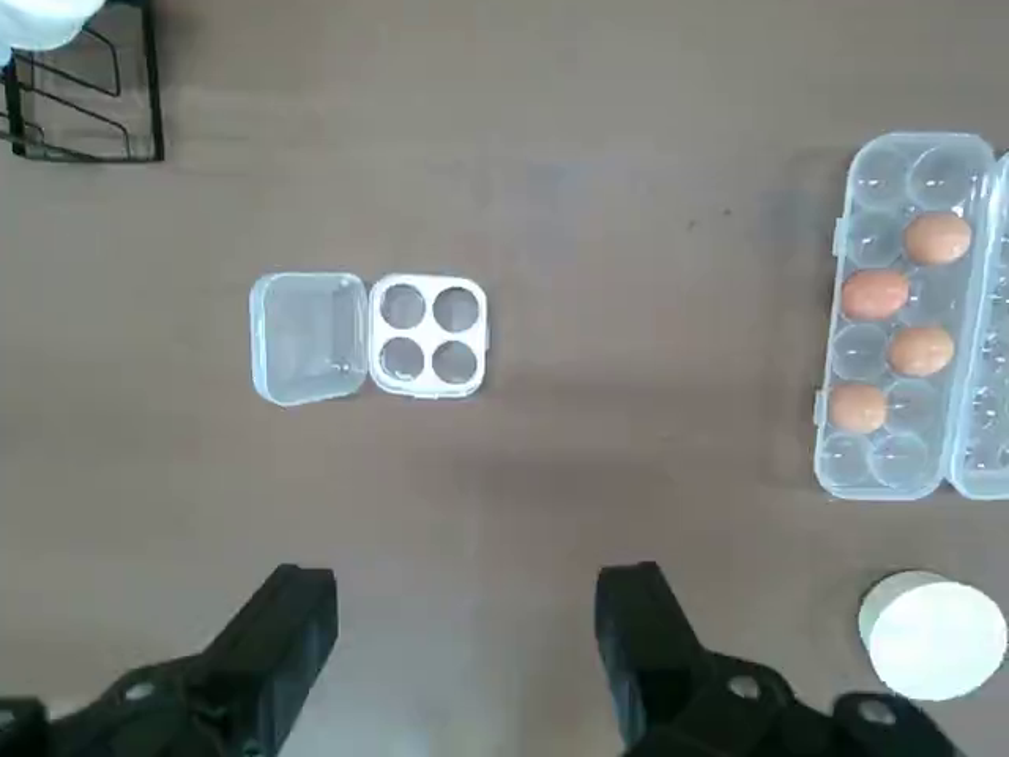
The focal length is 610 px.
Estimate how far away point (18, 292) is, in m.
0.57
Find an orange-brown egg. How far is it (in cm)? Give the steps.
Location: (919, 350)
Opposite edges: (921, 327), (921, 376)
Apparent size = 376 − 327 = 49 px
Actual size ≈ 4.1 cm
Distance from the camera = focal length × actual size ÷ apparent size = 610 × 4.1 ÷ 49 = 51.0 cm
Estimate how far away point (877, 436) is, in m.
0.53
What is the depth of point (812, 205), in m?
0.52
